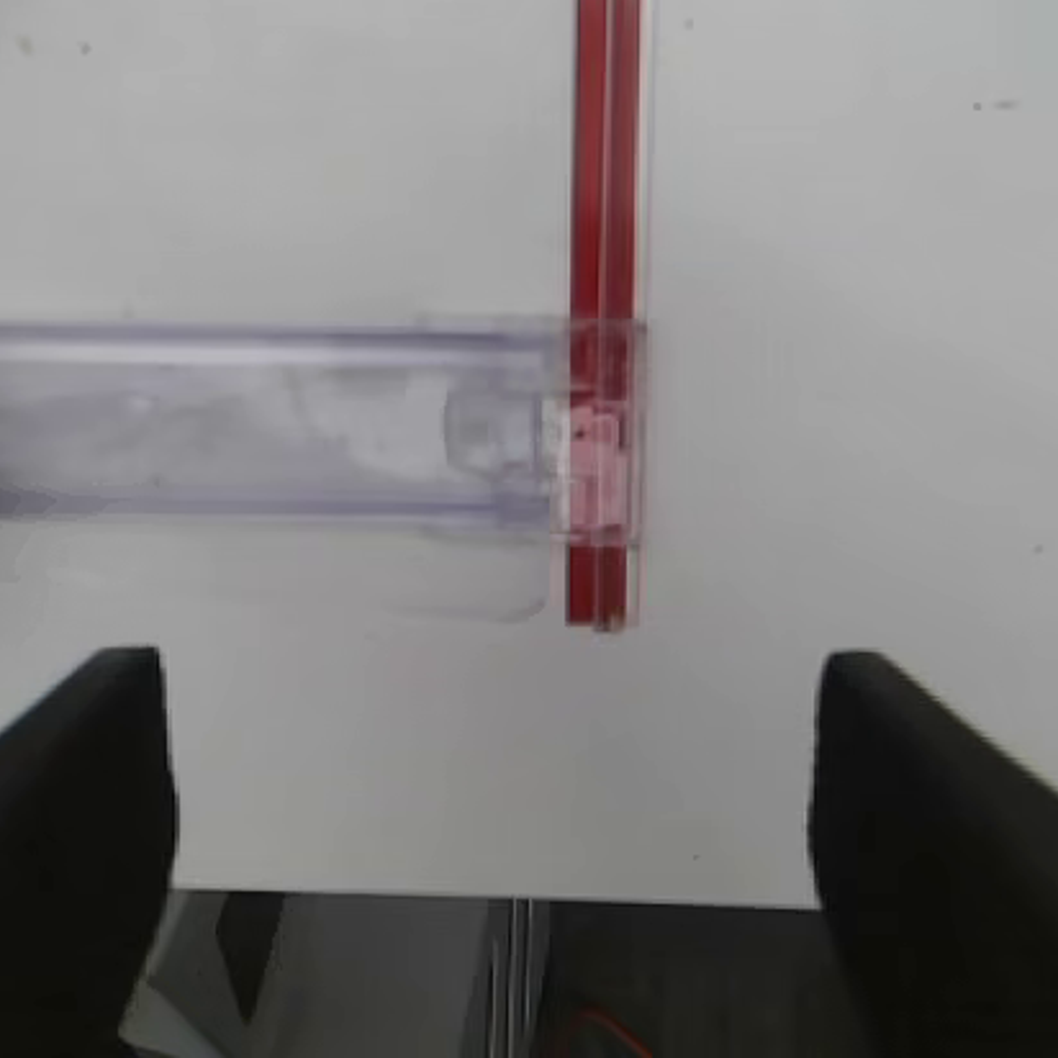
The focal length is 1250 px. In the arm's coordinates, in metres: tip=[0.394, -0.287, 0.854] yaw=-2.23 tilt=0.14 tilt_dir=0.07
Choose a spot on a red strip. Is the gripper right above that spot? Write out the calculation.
Red strip: pixel (609, 242)
Spot straight below the gripper: (543, 450)
Offset right in the picture ≈ 0.010 m
Offset up in the picture ≈ 0.034 m
Picture right, in the arm's axes = (cos(yaw), sin(yaw)) = (cos(-2.23), sin(-2.23)) = (-0.612, -0.790)
Picture up, in the arm's axes = (-sin(yaw), cos(yaw)) = (0.790, -0.612)
Move = offset right × picture right + offset up × picture up = 0.010 × (-0.612, -0.790) + 0.034 × (0.790, -0.612) = (0.021, -0.029) m
Target = tip + move = (0.394, -0.287) + (0.021, -0.029) = (0.415, -0.316) m
Length of the move = √(0.021² + (-0.029)²) = 0.036 m
Lined up (within 0.02 m)? 0.036 ≥ 0.02, so no
